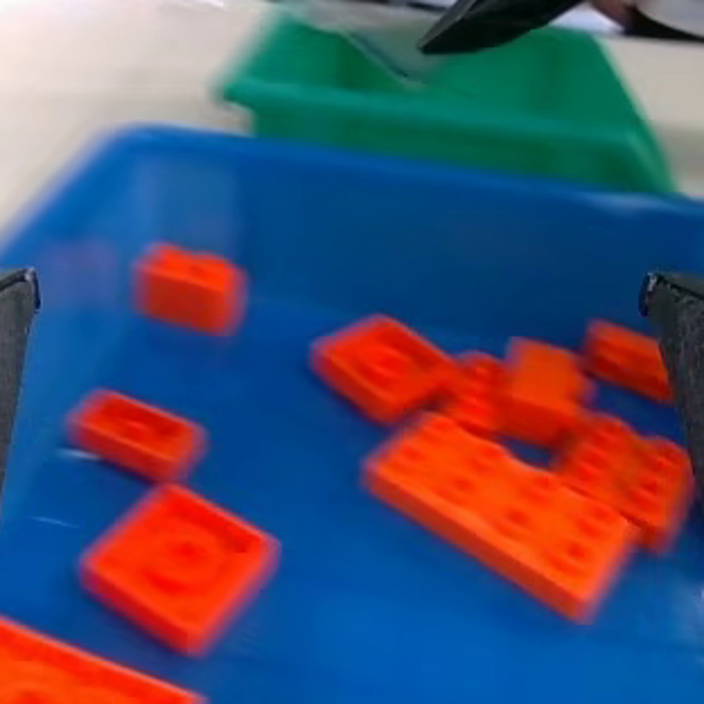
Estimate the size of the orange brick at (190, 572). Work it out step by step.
True span ≈ 3.5 cm
Endpoints: (119, 524), (243, 607)
Span in the image = √((243 - 119)² + (607 - 524)²) = 149 px
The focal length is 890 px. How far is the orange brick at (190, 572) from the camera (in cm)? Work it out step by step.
Distance from the camera = focal length × true span / span in the image = 890 × 3.5 / 149 = 20.9 cm
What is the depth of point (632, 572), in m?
0.218
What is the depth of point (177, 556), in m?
0.205
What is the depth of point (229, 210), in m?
0.299
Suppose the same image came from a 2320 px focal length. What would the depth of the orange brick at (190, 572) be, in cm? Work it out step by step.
Distance from the camera = focal length × true span / span in the image = 2320 × 3.5 / 149 = 54.5 cm
